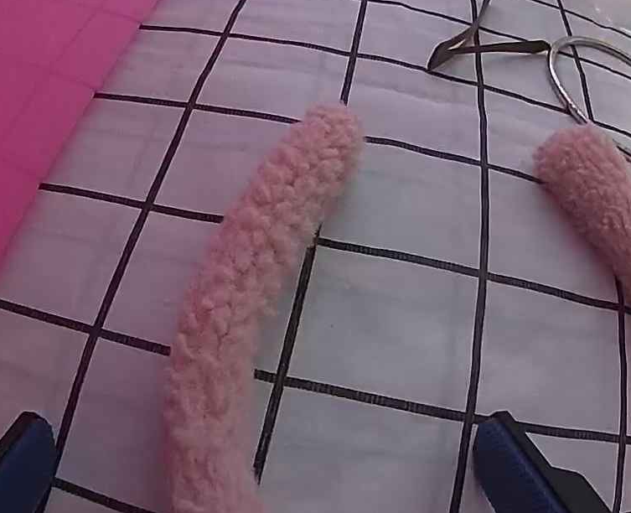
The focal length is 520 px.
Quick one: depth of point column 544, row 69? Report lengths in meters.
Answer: About 0.184 meters
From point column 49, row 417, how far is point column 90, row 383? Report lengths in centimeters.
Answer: About 1.4 centimeters
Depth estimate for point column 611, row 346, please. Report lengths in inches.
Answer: About 5.1 inches
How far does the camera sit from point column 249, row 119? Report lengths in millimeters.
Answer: About 155 millimeters
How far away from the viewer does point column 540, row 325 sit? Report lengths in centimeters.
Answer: About 13.0 centimeters
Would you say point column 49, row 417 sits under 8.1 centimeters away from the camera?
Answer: No
